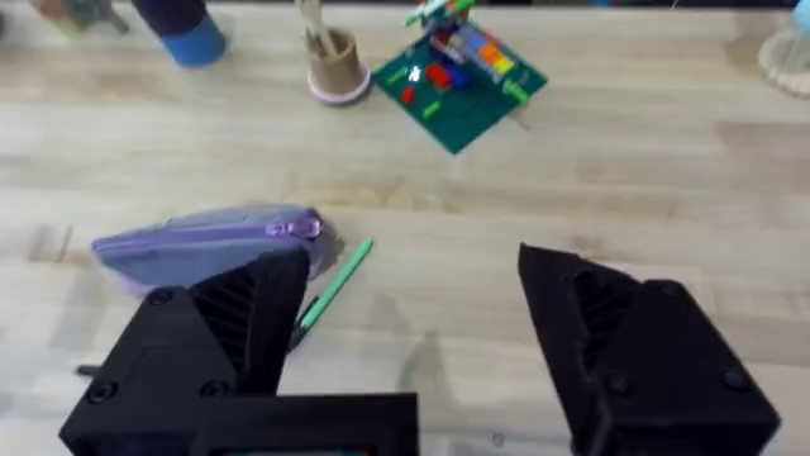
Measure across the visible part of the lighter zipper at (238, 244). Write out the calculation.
Actual size ≈ 22.8 cm
Endpoints: (96, 256), (330, 237)
Apparent size = √((330 − 96)² + (256 − 237)²) = 235 px
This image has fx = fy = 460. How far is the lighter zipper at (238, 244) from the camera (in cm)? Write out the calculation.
Depth = focal length × actual size / apparent size = 460 × 22.8 / 235 = 44.6 cm
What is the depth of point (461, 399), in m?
0.437
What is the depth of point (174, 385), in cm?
10.8
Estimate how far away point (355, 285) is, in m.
0.488
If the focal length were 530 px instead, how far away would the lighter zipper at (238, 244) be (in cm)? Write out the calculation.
Depth = focal length × actual size / apparent size = 530 × 22.8 / 235 = 51.4 cm
